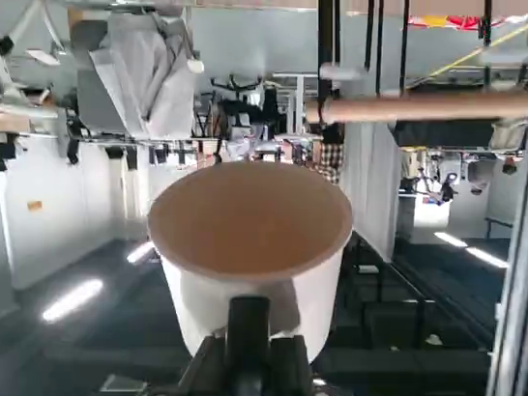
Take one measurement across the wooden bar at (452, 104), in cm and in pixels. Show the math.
Actual size ≈ 1.4 cm
Edges: (452, 93), (453, 119)
Size in pixels = √((453 − 452)² + (119 − 93)²) = 26 px
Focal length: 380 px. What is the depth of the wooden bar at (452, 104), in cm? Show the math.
Distance = focal length × actual size ÷ size in pixels = 380 × 1.4 ÷ 26 = 20.5 cm
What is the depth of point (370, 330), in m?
5.012
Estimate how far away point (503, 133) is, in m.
4.391
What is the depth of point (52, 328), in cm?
481.0
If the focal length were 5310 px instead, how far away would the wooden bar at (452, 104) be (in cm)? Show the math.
Distance = focal length × actual size ÷ size in pixels = 5310 × 1.4 ÷ 26 = 285.9 cm
